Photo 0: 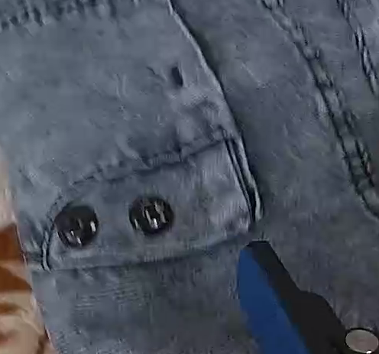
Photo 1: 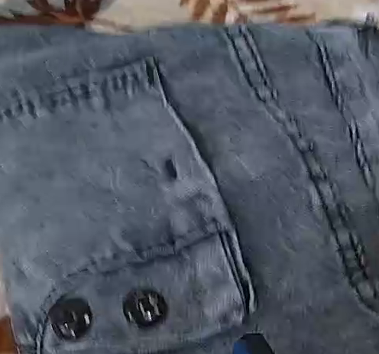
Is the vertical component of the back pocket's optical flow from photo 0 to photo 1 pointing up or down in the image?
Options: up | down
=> down
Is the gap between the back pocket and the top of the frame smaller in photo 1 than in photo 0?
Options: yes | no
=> no
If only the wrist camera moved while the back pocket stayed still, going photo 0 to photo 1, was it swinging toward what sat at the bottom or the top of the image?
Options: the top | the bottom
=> the top
